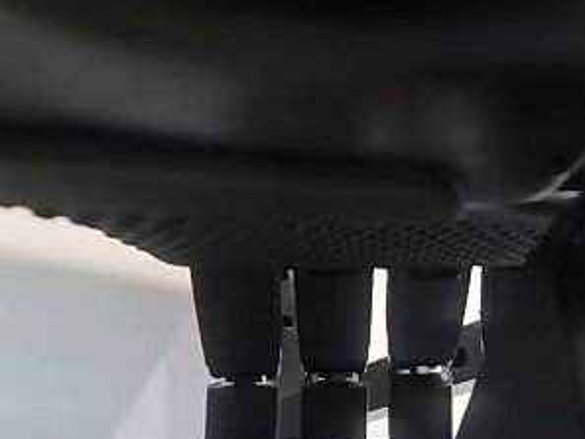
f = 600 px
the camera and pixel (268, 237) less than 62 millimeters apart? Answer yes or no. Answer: no
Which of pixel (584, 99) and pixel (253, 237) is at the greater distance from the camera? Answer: Pixel (253, 237) is further.
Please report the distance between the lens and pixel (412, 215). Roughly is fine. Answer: 67 millimeters from the camera.
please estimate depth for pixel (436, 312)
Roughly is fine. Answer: Pixel (436, 312) sits about 147 millimeters away.
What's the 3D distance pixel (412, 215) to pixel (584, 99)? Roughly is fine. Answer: About 22 millimeters.
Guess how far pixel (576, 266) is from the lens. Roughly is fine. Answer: Approximately 60 millimeters.
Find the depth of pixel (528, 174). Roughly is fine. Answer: Somewhere near 60 millimeters.
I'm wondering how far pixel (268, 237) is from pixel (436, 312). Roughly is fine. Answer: About 76 millimeters, straight-line.
